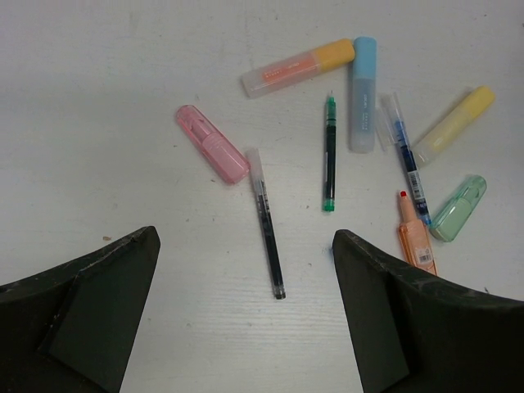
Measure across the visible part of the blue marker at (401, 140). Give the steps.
Actual size ≈ 14.1 cm
Edge pixels: (388, 95), (425, 223)
Apparent size = √((425 − 388)² + (223 − 95)²) = 133 px
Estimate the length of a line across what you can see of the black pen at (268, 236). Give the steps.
Actual size ≈ 14.2 cm
Edge pixels: (251, 149), (281, 298)
Apparent size = √((281 − 251)² + (298 − 149)²) = 152 px
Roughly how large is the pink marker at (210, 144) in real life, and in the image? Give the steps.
Actual size ≈ 8.7 cm
Edge pixels: (178, 110), (242, 178)
Apparent size = √((242 − 178)² + (178 − 110)²) = 93 px
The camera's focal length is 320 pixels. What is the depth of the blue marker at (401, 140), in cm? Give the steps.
Depth = focal length × actual size ÷ apparent size = 320 × 14.1 ÷ 133 = 33.9 cm
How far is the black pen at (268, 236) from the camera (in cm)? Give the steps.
Depth = focal length × actual size ÷ apparent size = 320 × 14.2 ÷ 152 = 29.9 cm
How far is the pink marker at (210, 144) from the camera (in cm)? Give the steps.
Depth = focal length × actual size ÷ apparent size = 320 × 8.7 ÷ 93 = 29.9 cm
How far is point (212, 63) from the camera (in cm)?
31.2
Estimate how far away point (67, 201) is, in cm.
27.6
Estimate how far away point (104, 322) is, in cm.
10.0
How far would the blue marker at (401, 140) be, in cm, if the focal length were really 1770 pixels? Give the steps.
Depth = focal length × actual size ÷ apparent size = 1770 × 14.1 ÷ 133 = 187.6 cm
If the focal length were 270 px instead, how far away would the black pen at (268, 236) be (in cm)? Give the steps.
Depth = focal length × actual size ÷ apparent size = 270 × 14.2 ÷ 152 = 25.2 cm
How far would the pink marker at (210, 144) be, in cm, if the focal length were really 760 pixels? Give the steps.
Depth = focal length × actual size ÷ apparent size = 760 × 8.7 ÷ 93 = 71.1 cm
